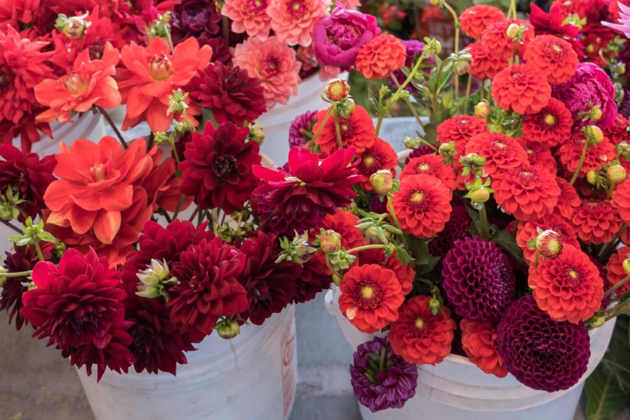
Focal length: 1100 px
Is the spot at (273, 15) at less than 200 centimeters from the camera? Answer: yes
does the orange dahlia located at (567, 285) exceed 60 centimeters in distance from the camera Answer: yes
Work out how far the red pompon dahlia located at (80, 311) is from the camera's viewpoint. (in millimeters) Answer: I'd estimate 1102 millimeters.
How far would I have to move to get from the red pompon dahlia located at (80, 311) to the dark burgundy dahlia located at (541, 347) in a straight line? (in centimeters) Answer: Around 47.3 centimeters, point to point.
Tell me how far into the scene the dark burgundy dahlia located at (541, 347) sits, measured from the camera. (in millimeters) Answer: Around 1140 millimeters.
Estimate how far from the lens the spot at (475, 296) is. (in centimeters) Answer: Around 118.7 centimeters.
